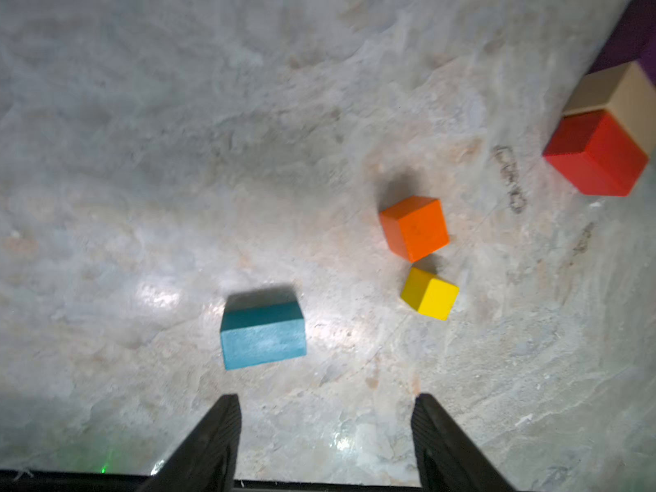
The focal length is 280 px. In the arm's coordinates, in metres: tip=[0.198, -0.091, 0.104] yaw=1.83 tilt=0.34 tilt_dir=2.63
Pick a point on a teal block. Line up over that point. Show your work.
Teal block: pixel (263, 336)
Going straight down, the gripper lands at: (292, 303)
Error right in the image ≈ -0.019 m
Error up in the image ≈ -0.014 m
Image right, in the arm's axes = (cos(yaw), sin(yaw)) = (cos(1.83), sin(1.83)) = (-0.256, 0.967)
Image up, in the arm's axes = (-sin(yaw), cos(yaw)) = (-0.967, -0.256)
Move = error right × image right + error up × image up = -0.019 × (-0.256, 0.967) + (-0.014) × (-0.967, -0.256) = (0.018, -0.015) m
Target = tip + move = (0.198, -0.091) + (0.018, -0.015) = (0.216, -0.106) m
Length of the move = √(0.018² + (-0.015)²) = 0.023 m
Lined up to begin with (within 0.02 m)? 0.023 ≥ 0.02, so no
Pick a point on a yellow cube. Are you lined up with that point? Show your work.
Yellow cube: pixel (430, 293)
Going straight down, the gripper lands at: (292, 303)
Error right in the image ≈ 0.091 m
Error up in the image ≈ 0.002 m
Image right, in the arm's axes = (cos(yaw), sin(yaw)) = (cos(1.83), sin(1.83)) = (-0.256, 0.967)
Image up, in the arm's axes = (-sin(yaw), cos(yaw)) = (-0.967, -0.256)
Move = error right × image right + error up × image up = 0.091 × (-0.256, 0.967) + 0.002 × (-0.967, -0.256) = (-0.025, 0.087) m
Target = tip + move = (0.198, -0.091) + (-0.025, 0.087) = (0.173, -0.004) m
Length of the move = √((-0.025)² + 0.087²) = 0.091 m
Lined up (within 0.02 m)? 0.091 ≥ 0.02, so no
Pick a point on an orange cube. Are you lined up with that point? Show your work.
Orange cube: pixel (414, 228)
Going straight down, the gripper lands at: (292, 303)
Error right in the image ≈ 0.073 m
Error up in the image ≈ 0.045 m
Image right, in the arm's axes = (cos(yaw), sin(yaw)) = (cos(1.83), sin(1.83)) = (-0.256, 0.967)
Image up, in the arm's axes = (-sin(yaw), cos(yaw)) = (-0.967, -0.256)
Move = error right × image right + error up × image up = 0.073 × (-0.256, 0.967) + 0.045 × (-0.967, -0.256) = (-0.062, 0.059) m
Target = tip + move = (0.198, -0.091) + (-0.062, 0.059) = (0.136, -0.032) m
Length of the move = √((-0.062)² + 0.059²) = 0.086 m
Lined up (within 0.02 m)? 0.086 ≥ 0.02, so no
